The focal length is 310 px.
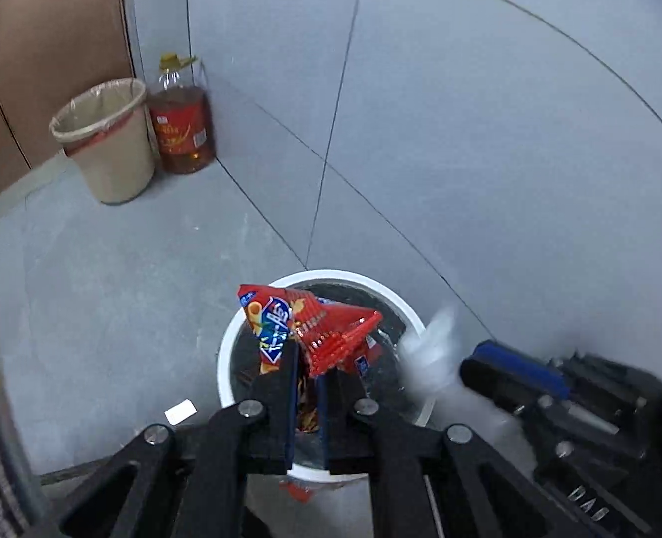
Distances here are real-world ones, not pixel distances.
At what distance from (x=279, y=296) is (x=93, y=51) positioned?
989 millimetres

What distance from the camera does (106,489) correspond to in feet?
0.129

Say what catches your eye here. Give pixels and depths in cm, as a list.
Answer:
- red snack wrapper (311, 332): 12.6 cm
- beige wastebasket (105, 143): 51.0 cm
- white-rimmed bin (232, 332): 31.6 cm

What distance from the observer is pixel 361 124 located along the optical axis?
1.113 feet

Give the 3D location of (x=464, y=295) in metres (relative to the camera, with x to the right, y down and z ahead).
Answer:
(0.163, 0.032, 0.345)

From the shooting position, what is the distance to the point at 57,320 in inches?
19.49

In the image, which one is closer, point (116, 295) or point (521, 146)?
point (521, 146)

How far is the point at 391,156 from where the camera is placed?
1.085ft

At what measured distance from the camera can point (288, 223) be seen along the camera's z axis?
65.7 centimetres

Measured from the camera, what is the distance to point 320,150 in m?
0.433

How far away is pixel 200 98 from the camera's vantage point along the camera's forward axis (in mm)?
648

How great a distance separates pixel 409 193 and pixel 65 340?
745 millimetres

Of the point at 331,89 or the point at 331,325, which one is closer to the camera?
the point at 331,325

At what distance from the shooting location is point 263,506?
405 mm

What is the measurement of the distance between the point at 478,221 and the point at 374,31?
0.734 ft

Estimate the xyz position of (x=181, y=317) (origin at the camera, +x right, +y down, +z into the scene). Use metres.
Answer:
(-0.312, 0.103, 0.578)

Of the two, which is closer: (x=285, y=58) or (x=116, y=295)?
(x=285, y=58)

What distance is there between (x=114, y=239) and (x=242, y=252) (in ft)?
1.153
